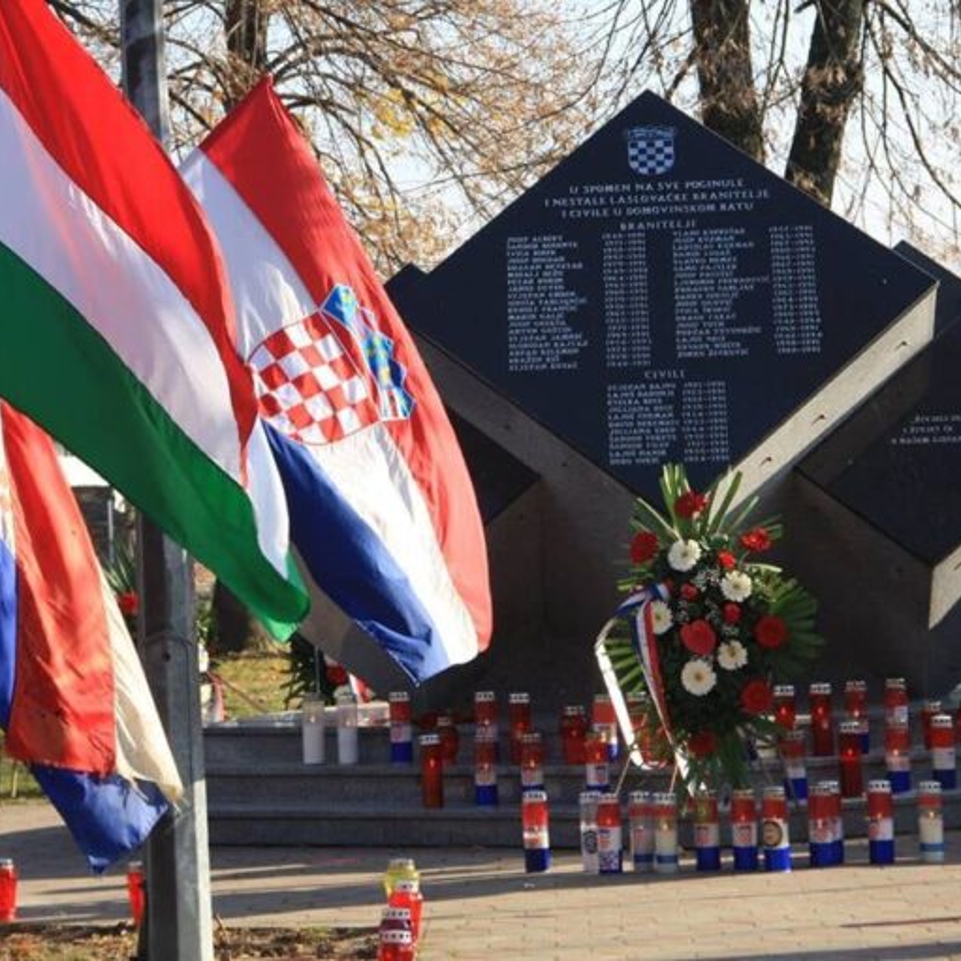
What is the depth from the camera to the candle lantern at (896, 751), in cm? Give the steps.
Edge pixels: (895, 719), (900, 794)
True span parallel to the image plane ~ 38.7 cm
Span in the image = sqrt((900 - 895)**2 + (794 - 719)**2) = 75 px
Focal length ~ 2270 px
Depth = focal length * true span / span in the image = 2270 * 38.7 / 75 = 1171.3 cm
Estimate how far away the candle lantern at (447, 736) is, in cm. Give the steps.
Edge pixels: (444, 712), (453, 765)
True span parallel to the image plane ~ 29.2 cm
Span in the image = sqrt((453 - 444)**2 + (765 - 712)**2) = 54 px
Depth = focal length * true span / span in the image = 2270 * 29.2 / 54 = 1227.5 cm
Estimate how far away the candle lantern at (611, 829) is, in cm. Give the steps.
Edge pixels: (608, 794), (611, 874)
True span parallel to the image plane ~ 38.4 cm
Span in the image = sqrt((611 - 608)**2 + (874 - 794)**2) = 80 px
Depth = focal length * true span / span in the image = 2270 * 38.4 / 80 = 1089.6 cm
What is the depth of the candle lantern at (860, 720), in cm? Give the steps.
Edge pixels: (858, 680), (862, 753)
True span parallel to the image plane ~ 39.3 cm
Span in the image = sqrt((862 - 858)**2 + (753 - 680)**2) = 73 px
Depth = focal length * true span / span in the image = 2270 * 39.3 / 73 = 1222.1 cm
